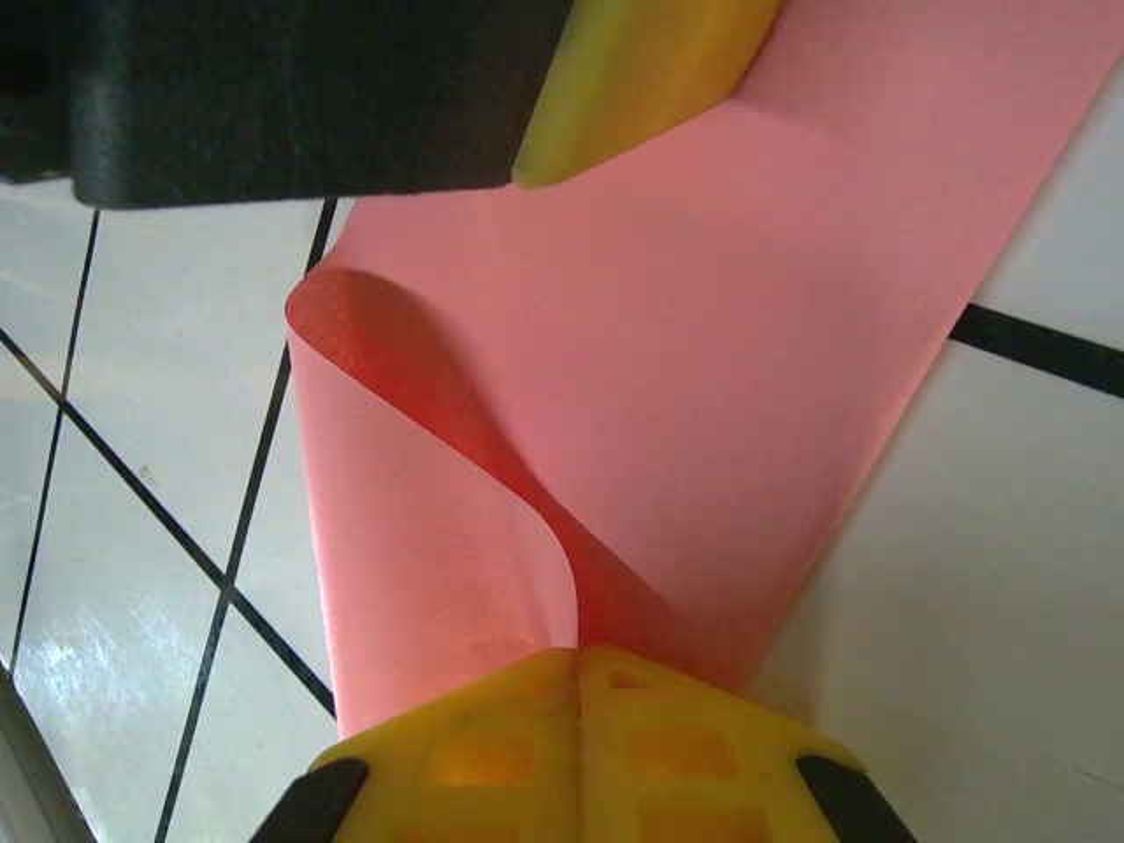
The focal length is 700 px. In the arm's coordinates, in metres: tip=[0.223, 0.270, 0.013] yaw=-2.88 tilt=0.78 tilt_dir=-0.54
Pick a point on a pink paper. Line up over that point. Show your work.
Pink paper: at (638, 373)
Spot straight below the gripper: (592, 677)
Offset right in the image ≈ 0.010 m
Offset up in the image ≈ 0.041 m
Image right, in the arm's axes = (cos(yaw), sin(yaw)) = (cos(-2.88), sin(-2.88)) = (-0.966, -0.259)
Image up, in the arm's axes = (-sin(yaw), cos(yaw)) = (0.259, -0.966)
Move = offset right · image right + offset up · image up = 0.010 · (-0.966, -0.259) + 0.041 · (0.259, -0.966) = (0.001, -0.042) m
New position = tip + move = (0.223, 0.270) + (0.001, -0.042) = (0.224, 0.228) m
Length of the move = √(0.001² + (-0.042)²) = 0.042 m
Lined up already (within 0.02 m)? 0.042 ≥ 0.02, so no
